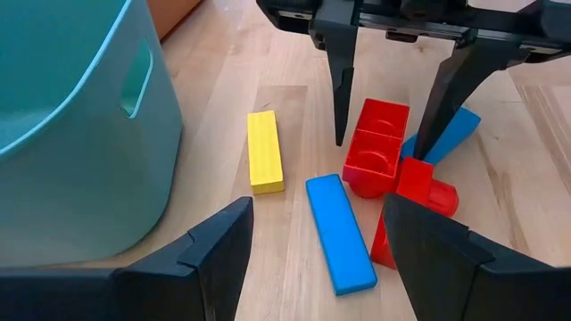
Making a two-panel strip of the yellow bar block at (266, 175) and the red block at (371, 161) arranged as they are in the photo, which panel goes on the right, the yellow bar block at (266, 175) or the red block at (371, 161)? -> the red block
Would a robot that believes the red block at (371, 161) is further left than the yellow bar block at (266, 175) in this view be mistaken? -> yes
